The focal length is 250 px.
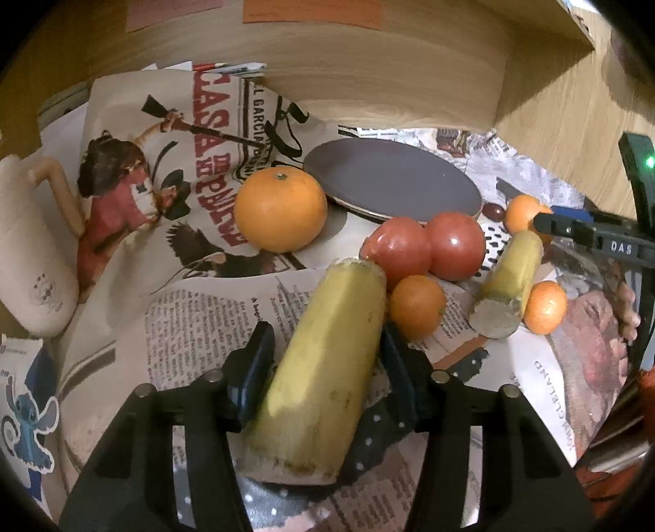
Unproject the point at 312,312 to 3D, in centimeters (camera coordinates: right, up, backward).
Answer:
(-0.6, -2.0, -10.1)

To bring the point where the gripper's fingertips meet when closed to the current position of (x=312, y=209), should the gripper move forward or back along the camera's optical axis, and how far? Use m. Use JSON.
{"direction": "forward", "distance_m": 0.031}

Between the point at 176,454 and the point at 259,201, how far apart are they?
0.146 m

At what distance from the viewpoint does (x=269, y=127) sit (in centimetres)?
25.0

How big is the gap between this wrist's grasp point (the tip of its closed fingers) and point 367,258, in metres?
0.047

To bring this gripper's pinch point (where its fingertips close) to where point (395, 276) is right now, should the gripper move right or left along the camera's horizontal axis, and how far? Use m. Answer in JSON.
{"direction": "right", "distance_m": 0.038}

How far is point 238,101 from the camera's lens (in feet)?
0.675

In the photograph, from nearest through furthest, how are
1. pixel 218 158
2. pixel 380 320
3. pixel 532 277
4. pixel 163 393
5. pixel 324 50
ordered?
pixel 163 393 < pixel 380 320 < pixel 532 277 < pixel 218 158 < pixel 324 50

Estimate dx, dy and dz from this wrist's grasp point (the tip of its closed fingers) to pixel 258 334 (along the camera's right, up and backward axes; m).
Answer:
(-0.029, 0.005, 0.031)

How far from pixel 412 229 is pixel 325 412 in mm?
111

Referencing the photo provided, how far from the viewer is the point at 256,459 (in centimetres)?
6.2

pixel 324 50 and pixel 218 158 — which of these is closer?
pixel 218 158

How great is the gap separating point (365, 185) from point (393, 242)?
126mm

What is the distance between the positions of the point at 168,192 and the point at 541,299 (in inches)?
12.90

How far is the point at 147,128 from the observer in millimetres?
171

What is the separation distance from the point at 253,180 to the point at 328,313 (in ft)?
0.358

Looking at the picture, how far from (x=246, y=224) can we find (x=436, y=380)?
0.139 meters

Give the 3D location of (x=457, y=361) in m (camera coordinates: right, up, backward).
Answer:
(0.072, -0.054, -0.118)

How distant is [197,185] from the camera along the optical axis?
224mm

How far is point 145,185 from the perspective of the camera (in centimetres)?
18.4

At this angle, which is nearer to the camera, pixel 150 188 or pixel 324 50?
pixel 150 188

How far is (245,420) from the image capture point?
0.065 meters

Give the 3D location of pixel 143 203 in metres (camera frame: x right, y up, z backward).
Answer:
(-0.175, 0.057, -0.187)

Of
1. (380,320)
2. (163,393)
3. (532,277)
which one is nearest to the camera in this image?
(163,393)

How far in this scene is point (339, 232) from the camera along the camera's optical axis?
0.200 meters

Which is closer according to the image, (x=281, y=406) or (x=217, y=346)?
(x=281, y=406)

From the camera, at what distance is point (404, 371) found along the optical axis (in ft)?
0.255
